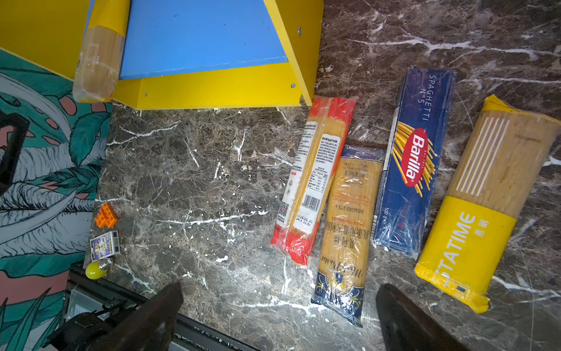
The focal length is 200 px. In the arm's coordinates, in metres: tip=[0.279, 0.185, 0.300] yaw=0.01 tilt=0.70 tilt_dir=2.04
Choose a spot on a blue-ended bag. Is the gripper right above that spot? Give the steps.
Blue-ended bag: at (345, 231)
Spot straight below the gripper: (330, 236)
Error right in the image ~ 0.025 m
Error up in the image ~ 0.008 m
Image right, in the arm's axes = (cos(yaw), sin(yaw)) = (cos(0.01), sin(0.01)) = (1.000, 0.010)
Image up, in the arm's axes = (-sin(yaw), cos(yaw)) = (-0.010, 1.000)
Move = error right * image right + error up * image up = 0.025 * (1.000, 0.010) + 0.008 * (-0.010, 1.000) = (0.025, 0.008) m
Target = tip + move = (0.279, 0.185) + (0.025, 0.008) = (0.304, 0.193) m
Length of the move = sqrt(0.025**2 + 0.008**2) = 0.026 m
Lined up (within 0.02 m)? 0.026 >= 0.02, so no
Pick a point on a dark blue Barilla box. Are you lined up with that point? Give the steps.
Dark blue Barilla box: at (412, 161)
Spot straight below the gripper: (330, 236)
Error right in the image ~ 0.125 m
Error up in the image ~ 0.107 m
Image right, in the arm's axes = (cos(yaw), sin(yaw)) = (cos(0.01), sin(0.01)) = (1.000, 0.010)
Image up, in the arm's axes = (-sin(yaw), cos(yaw)) = (-0.010, 1.000)
Move = error right * image right + error up * image up = 0.125 * (1.000, 0.010) + 0.107 * (-0.010, 1.000) = (0.124, 0.108) m
Target = tip + move = (0.279, 0.185) + (0.124, 0.108) = (0.403, 0.293) m
Length of the move = sqrt(0.124**2 + 0.108**2) = 0.164 m
Lined up (within 0.02 m)? 0.164 >= 0.02, so no
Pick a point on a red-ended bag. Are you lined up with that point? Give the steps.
Red-ended bag: at (313, 179)
Spot straight below the gripper: (330, 236)
Error right in the image ~ -0.023 m
Error up in the image ~ 0.090 m
Image right, in the arm's axes = (cos(yaw), sin(yaw)) = (cos(0.01), sin(0.01)) = (1.000, 0.010)
Image up, in the arm's axes = (-sin(yaw), cos(yaw)) = (-0.010, 1.000)
Move = error right * image right + error up * image up = -0.023 * (1.000, 0.010) + 0.090 * (-0.010, 1.000) = (-0.024, 0.090) m
Target = tip + move = (0.279, 0.185) + (-0.024, 0.090) = (0.255, 0.275) m
Length of the move = sqrt((-0.024)**2 + 0.090**2) = 0.093 m
Lined up (within 0.02 m)? 0.093 >= 0.02, so no
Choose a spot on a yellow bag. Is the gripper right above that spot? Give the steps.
Yellow bag: at (479, 201)
Spot straight below the gripper: (330, 236)
Error right in the image ~ 0.206 m
Error up in the image ~ 0.052 m
Image right, in the arm's axes = (cos(yaw), sin(yaw)) = (cos(0.01), sin(0.01)) = (1.000, 0.010)
Image up, in the arm's axes = (-sin(yaw), cos(yaw)) = (-0.010, 1.000)
Move = error right * image right + error up * image up = 0.206 * (1.000, 0.010) + 0.052 * (-0.010, 1.000) = (0.205, 0.054) m
Target = tip + move = (0.279, 0.185) + (0.205, 0.054) = (0.484, 0.239) m
Length of the move = sqrt(0.205**2 + 0.054**2) = 0.212 m
Lined up (within 0.02 m)? 0.212 >= 0.02, so no
